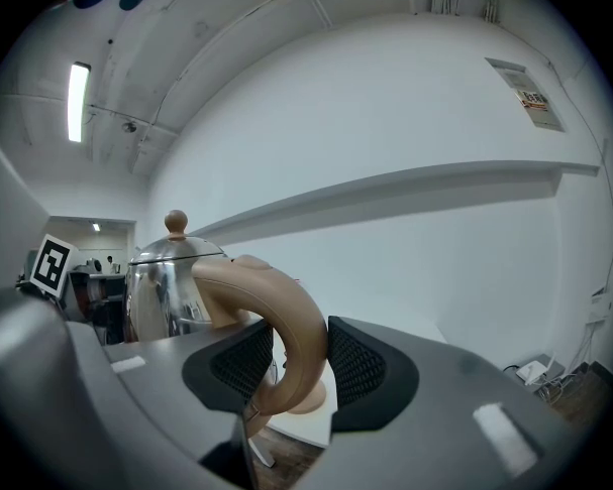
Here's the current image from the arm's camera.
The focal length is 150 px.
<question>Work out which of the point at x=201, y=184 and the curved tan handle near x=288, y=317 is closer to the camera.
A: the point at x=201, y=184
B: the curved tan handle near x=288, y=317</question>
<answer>B: the curved tan handle near x=288, y=317</answer>
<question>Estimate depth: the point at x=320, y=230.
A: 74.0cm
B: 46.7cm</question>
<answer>A: 74.0cm</answer>
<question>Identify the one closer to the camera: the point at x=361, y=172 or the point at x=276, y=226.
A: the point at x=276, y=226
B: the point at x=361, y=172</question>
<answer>B: the point at x=361, y=172</answer>
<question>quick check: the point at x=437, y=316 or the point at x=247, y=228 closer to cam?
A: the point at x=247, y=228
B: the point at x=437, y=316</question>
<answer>B: the point at x=437, y=316</answer>
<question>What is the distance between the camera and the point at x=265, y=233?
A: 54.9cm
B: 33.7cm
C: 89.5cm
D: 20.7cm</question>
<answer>C: 89.5cm</answer>
